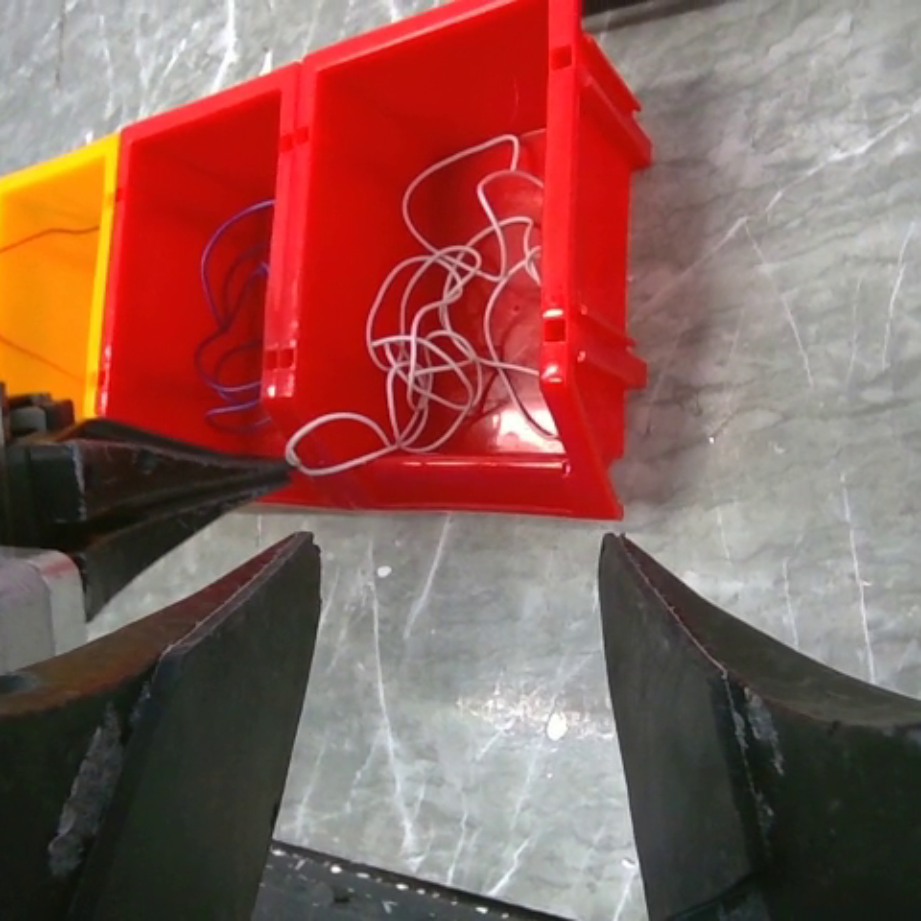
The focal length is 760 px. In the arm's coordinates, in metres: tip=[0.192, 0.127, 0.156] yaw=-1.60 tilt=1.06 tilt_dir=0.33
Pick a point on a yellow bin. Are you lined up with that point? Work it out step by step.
Yellow bin: pixel (45, 286)
Going straight down, the gripper lands at: (696, 536)
Offset right in the picture ≈ -0.366 m
Offset up in the picture ≈ 0.142 m
Picture right, in the arm's axes = (cos(yaw), sin(yaw)) = (cos(-1.60), sin(-1.60)) = (-0.029, -1.000)
Picture up, in the arm's axes = (-sin(yaw), cos(yaw)) = (1.000, -0.029)
Move = offset right * picture right + offset up * picture up = -0.366 * (-0.029, -1.000) + 0.142 * (1.000, -0.029) = (0.153, 0.362) m
Target = tip + move = (0.192, 0.127) + (0.153, 0.362) = (0.345, 0.489) m
Distance to move = sqrt(0.153^2 + 0.362^2) = 0.393 m
Lined up (within 0.02 m)? 0.393 >= 0.02, so no
